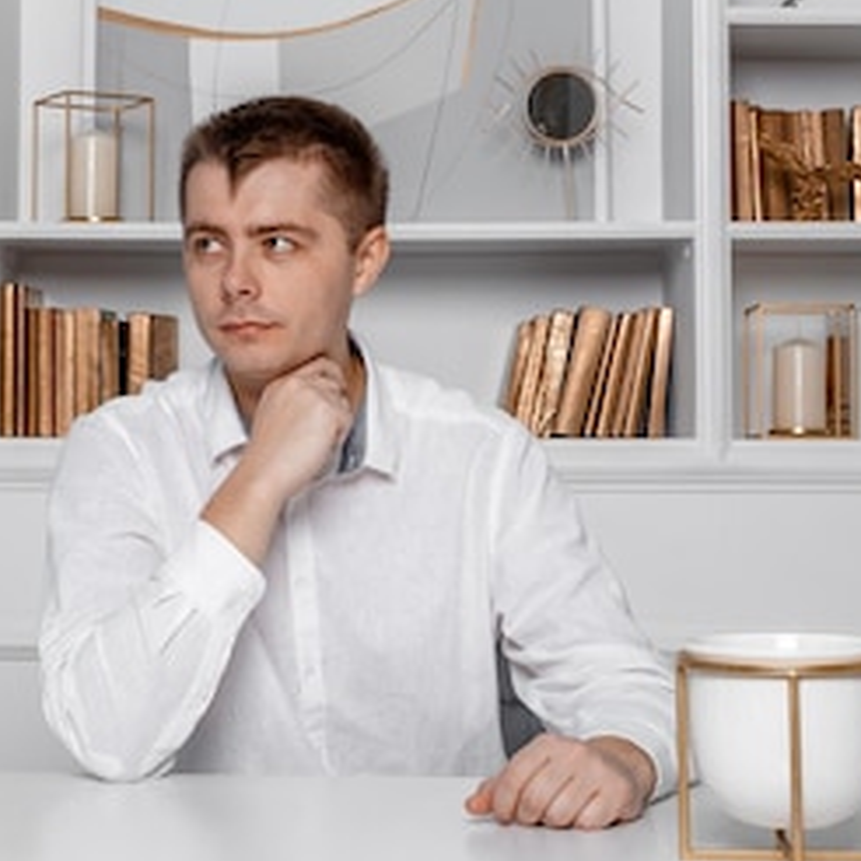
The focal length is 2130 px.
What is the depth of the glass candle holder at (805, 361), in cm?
336.1
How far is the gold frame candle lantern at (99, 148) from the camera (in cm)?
357.0
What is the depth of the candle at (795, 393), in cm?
334.2
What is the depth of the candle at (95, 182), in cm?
345.7
